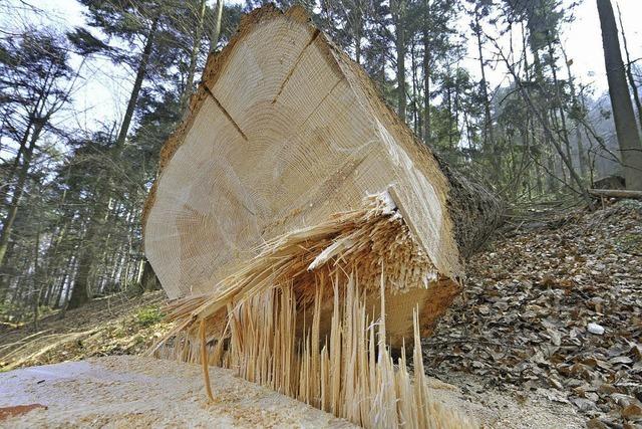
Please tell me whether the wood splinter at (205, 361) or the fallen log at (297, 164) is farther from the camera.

The fallen log

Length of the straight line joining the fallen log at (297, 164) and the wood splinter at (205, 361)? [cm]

About 55 cm

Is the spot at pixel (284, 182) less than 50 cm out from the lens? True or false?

False

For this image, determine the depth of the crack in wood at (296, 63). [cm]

About 102 cm

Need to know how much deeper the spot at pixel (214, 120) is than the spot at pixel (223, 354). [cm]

About 19 cm

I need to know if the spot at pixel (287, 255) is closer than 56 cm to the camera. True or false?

False

